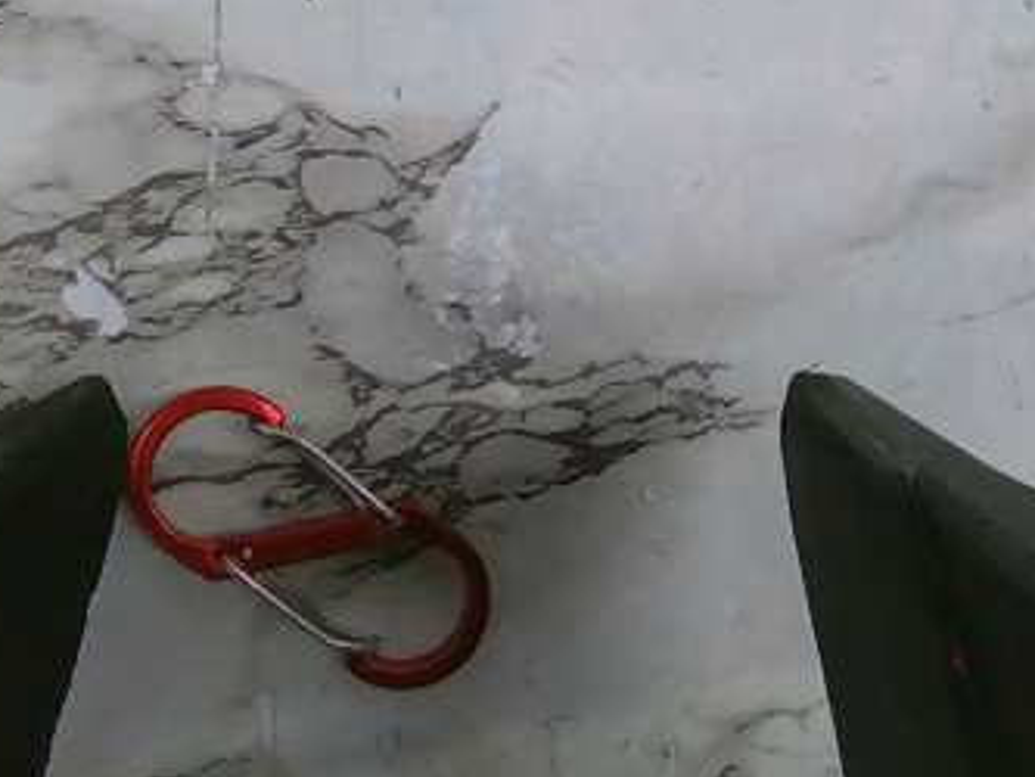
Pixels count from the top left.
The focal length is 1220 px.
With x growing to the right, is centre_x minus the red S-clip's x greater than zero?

yes

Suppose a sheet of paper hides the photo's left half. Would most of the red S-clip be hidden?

yes

